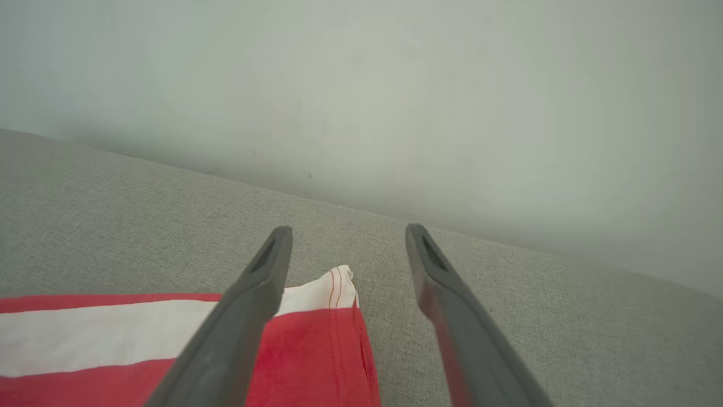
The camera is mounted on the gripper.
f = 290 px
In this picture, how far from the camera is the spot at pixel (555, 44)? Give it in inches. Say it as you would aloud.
Ten inches.

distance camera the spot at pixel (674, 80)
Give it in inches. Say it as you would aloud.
Ten inches.

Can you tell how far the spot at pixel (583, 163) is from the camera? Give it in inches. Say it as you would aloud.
Twelve inches.

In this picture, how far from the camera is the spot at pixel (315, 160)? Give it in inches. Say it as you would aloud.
Seventeen inches.

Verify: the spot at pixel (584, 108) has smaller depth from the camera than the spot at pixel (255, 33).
Yes.

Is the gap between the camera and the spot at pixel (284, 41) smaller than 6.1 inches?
No.

